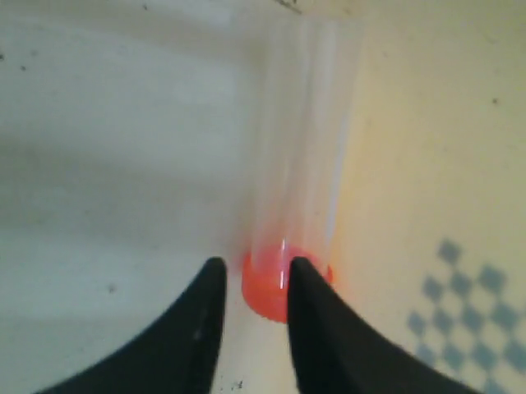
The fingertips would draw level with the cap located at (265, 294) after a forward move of 2.3 centimetres.
